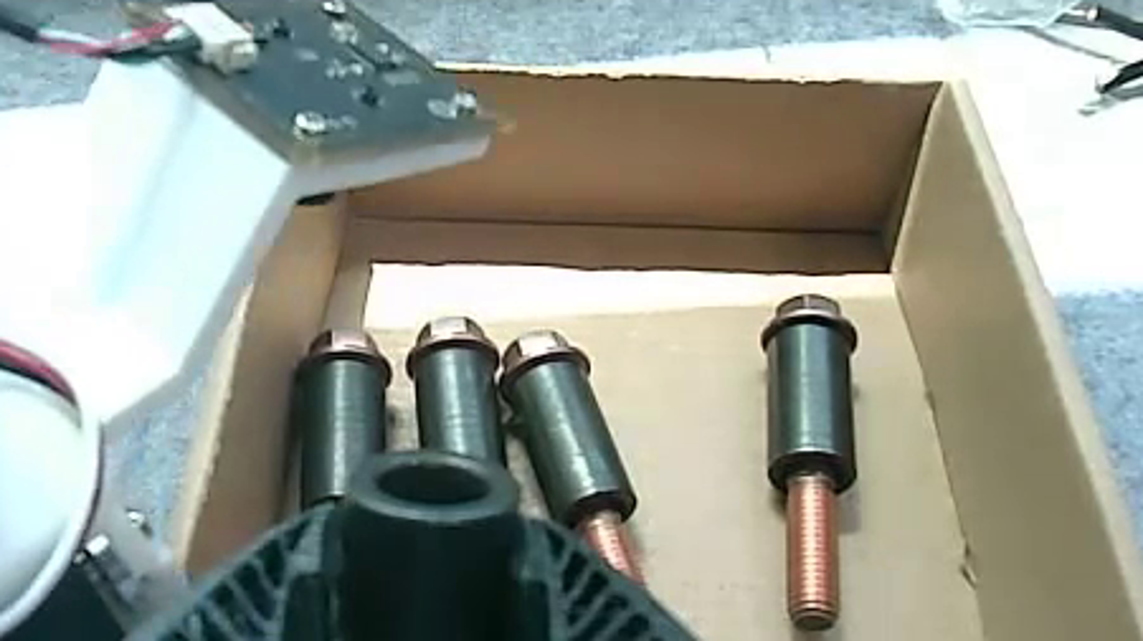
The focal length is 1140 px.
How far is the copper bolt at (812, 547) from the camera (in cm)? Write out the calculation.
True size ≈ 3.2 cm
Opposite edges: (812, 472), (812, 629)
Size in pixels = 629 - 472 = 157 px
Depth = focal length × true size / size in pixels = 1140 × 3.2 / 157 = 23.2 cm
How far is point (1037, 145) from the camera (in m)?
0.32
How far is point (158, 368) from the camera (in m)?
0.14
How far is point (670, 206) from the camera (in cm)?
29.0
